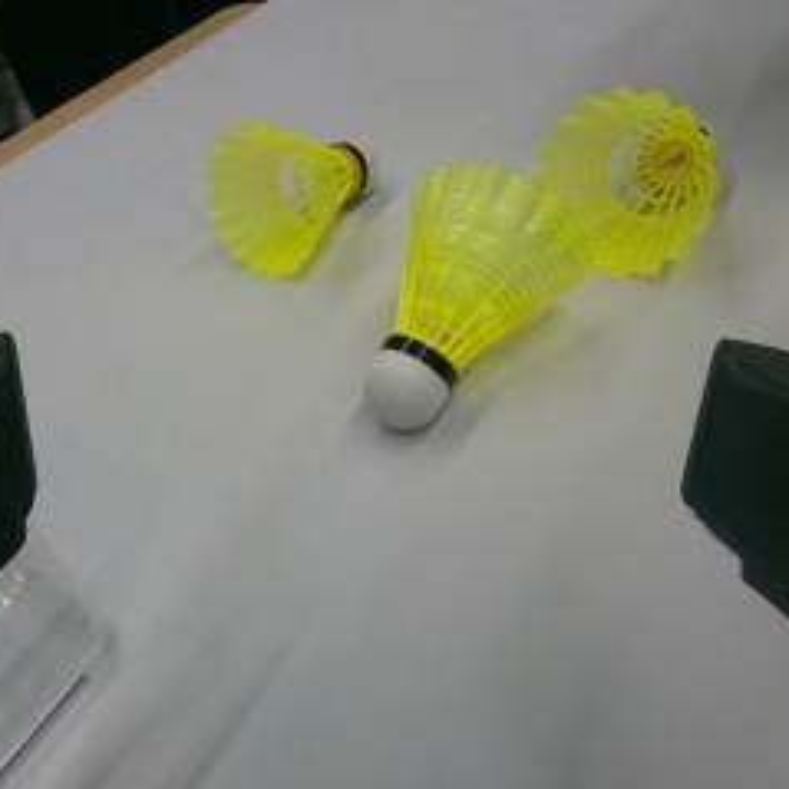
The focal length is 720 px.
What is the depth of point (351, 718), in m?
0.170
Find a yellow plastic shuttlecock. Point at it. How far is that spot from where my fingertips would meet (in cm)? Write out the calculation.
Where the fingertips would meet: at (371, 409), depth ≈ 11.2 cm
Yellow plastic shuttlecock: at (285, 179), depth ≈ 31.7 cm
Forward = object depth - fingertip depth = 31.7 - 11.2 = 20.5 cm
Right of the fingertips ≈ -2.0 cm
Down from the fingertips ≈ -9.8 cm
Distance = sqrt(forward^2 + right^2 + down^2) = sqrt(20.5^2 + (-2.0)^2 + (-9.8)^2) = 22.8 cm
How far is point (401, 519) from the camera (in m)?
0.209
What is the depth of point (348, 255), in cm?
31.6
